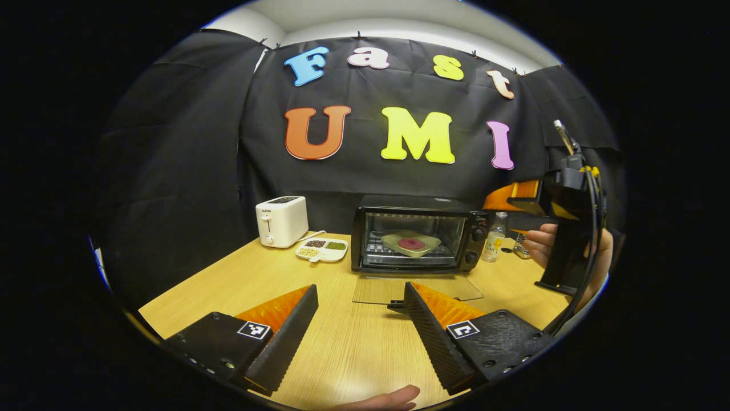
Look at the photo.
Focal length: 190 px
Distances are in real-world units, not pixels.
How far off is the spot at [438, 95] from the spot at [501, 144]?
Around 41.1 centimetres.
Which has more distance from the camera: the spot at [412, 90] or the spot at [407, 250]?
The spot at [412, 90].
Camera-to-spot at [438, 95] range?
Around 66.0 centimetres.
